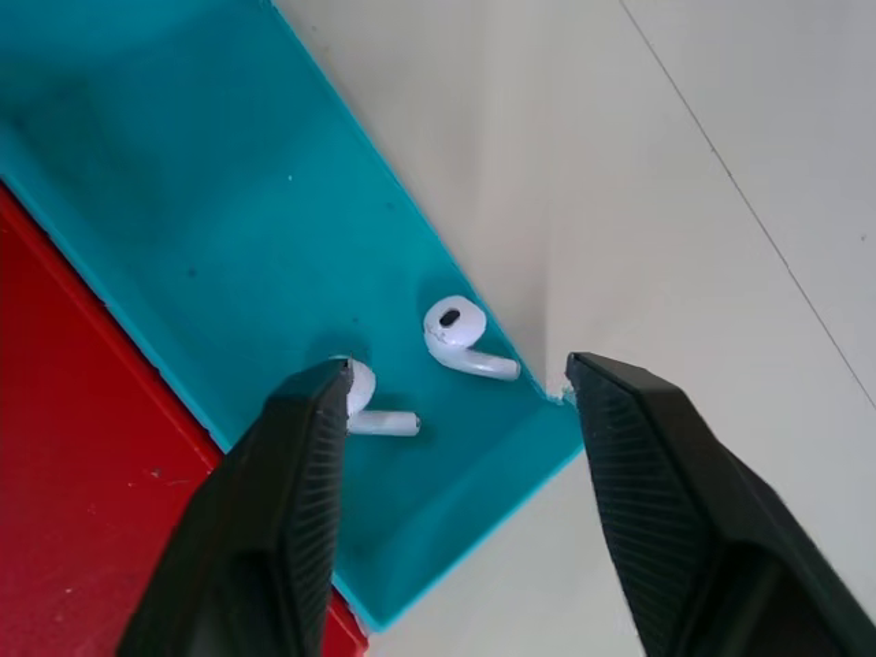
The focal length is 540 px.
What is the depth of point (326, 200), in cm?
15.4
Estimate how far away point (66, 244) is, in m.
0.106
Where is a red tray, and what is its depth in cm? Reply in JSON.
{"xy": [71, 582], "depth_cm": 12.4}
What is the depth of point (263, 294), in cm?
14.7
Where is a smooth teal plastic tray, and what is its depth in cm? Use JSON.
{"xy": [186, 233], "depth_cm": 14.2}
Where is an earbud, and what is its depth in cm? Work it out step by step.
Position in the image: (455, 325)
Endpoints: (437, 302), (487, 377)
Size in pixels = sqrt((487 - 437)^2 + (377 - 302)^2) = 90 px
Actual size: about 2.6 cm
Distance = focal length * actual size / size in pixels = 540 * 2.6 / 90 = 15.6 cm
